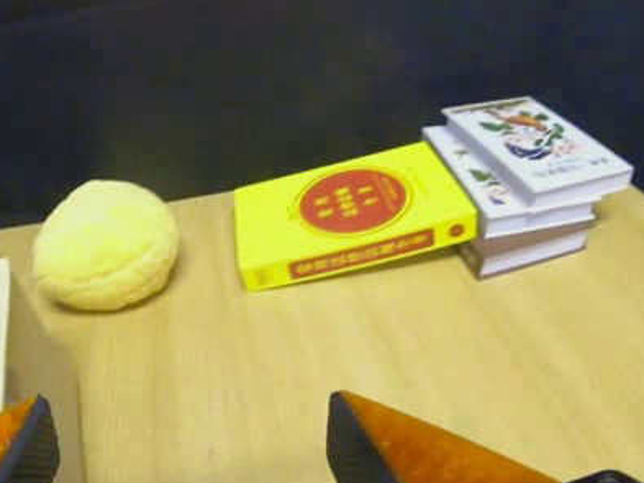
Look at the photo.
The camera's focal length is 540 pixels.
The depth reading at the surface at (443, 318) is 21.7 inches.
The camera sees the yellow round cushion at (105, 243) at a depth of 20.4 inches.
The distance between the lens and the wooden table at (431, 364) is 19.7 inches.
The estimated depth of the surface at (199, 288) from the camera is 23.7 inches.
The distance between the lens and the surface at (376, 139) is 34.0 inches.
